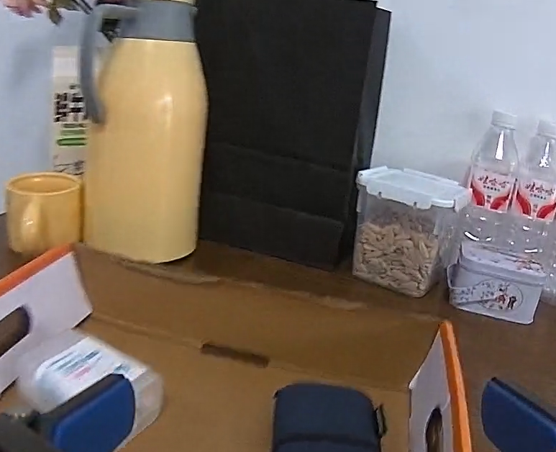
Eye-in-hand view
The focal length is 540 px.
### Depth to point x=369, y=258, please. A rough figure will do. Reply in plain English.
Its depth is about 622 millimetres.

### Which is the closer of the two, point x=88, y=4 or point x=357, y=20? Reply in plain English.
Point x=357, y=20, by the look of it.

### Measure the straight-line distance from point x=369, y=258 to point x=357, y=20. A rough figure will do. Reply in plain English.
Estimated: 276 millimetres.

